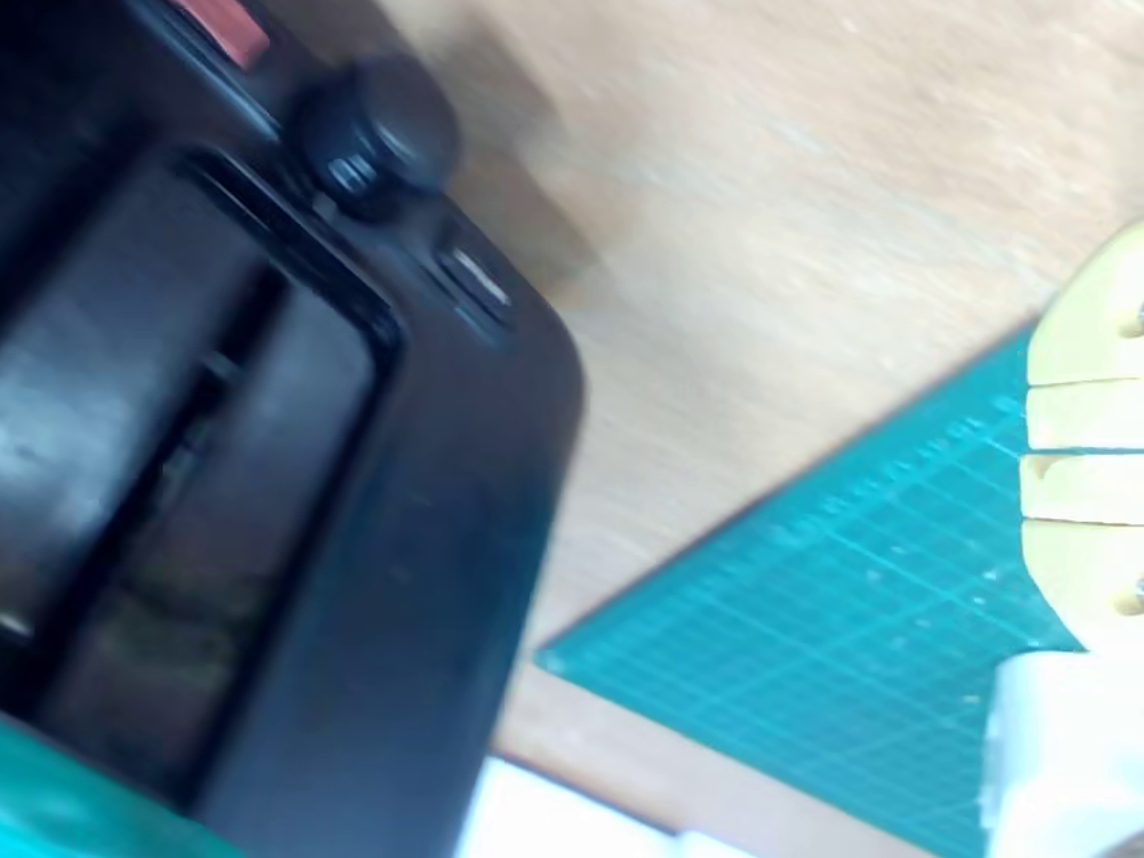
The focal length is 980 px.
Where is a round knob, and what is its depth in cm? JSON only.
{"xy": [377, 142], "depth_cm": 22.0}
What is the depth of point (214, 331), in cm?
20.1
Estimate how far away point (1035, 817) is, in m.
0.395
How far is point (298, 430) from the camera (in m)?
0.210
